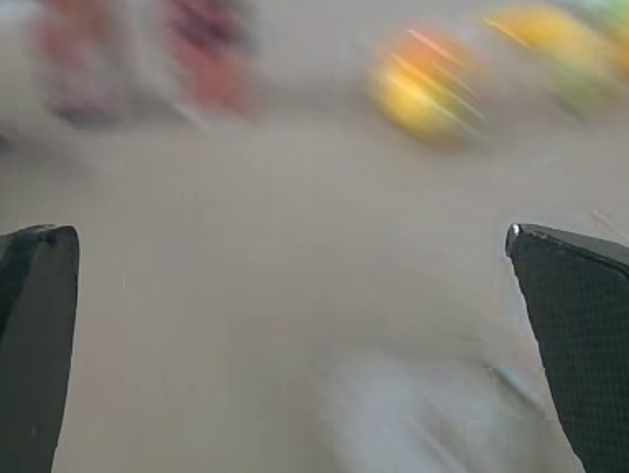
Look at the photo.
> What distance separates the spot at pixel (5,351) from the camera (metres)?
approximately 0.064 m
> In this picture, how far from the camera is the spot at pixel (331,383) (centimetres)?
approximately 27.6 cm
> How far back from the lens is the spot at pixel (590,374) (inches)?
approximately 3.4 in
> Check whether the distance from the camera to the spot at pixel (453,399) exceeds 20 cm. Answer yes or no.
yes
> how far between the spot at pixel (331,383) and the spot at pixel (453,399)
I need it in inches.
approximately 1.9 in
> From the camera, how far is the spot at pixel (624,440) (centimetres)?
approximately 8.1 cm
